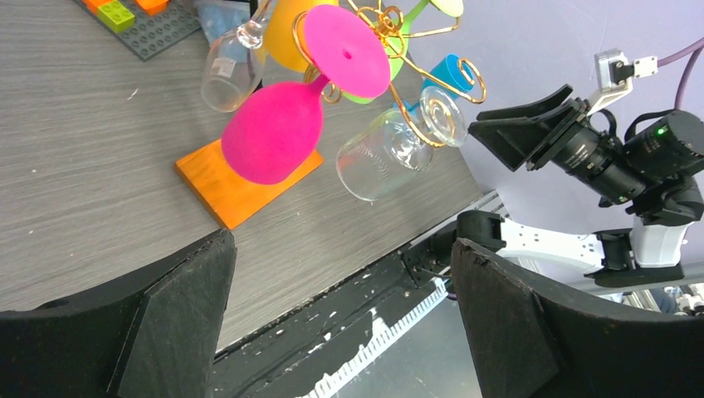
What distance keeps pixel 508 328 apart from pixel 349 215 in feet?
1.810

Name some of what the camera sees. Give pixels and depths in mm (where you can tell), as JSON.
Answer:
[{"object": "pink glass", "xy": [270, 133]}, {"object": "grey plate", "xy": [145, 25], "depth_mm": 541}]

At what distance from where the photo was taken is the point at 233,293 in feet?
1.604

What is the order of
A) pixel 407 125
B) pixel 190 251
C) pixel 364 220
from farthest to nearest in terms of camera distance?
1. pixel 364 220
2. pixel 407 125
3. pixel 190 251

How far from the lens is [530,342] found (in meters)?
0.083

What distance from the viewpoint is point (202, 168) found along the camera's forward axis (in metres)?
0.502

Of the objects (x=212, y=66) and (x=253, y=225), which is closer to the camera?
(x=212, y=66)

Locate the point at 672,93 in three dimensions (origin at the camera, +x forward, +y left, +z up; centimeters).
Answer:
(63.0, -56.8, 19.0)

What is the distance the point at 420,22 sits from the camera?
926 mm

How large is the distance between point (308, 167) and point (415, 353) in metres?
0.371

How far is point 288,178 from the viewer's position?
576mm

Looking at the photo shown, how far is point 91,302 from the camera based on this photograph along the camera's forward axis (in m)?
0.076

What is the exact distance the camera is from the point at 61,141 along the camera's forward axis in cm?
43.6

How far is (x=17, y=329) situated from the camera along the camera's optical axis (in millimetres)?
52

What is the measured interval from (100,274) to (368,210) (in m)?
0.421

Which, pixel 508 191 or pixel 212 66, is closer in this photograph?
pixel 212 66

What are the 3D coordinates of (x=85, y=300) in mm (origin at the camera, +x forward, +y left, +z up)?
(78, 58, -22)

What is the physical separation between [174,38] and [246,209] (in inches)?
11.88
